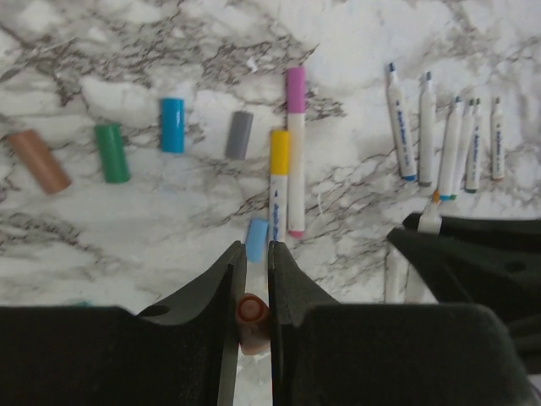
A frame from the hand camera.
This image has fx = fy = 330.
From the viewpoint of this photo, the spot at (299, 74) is 22.3 cm away.
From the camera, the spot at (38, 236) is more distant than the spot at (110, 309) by 13.2 cm.
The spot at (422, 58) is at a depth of 30.6 cm.
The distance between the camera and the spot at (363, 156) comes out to 28.9 cm.
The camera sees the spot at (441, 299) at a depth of 21.5 cm.
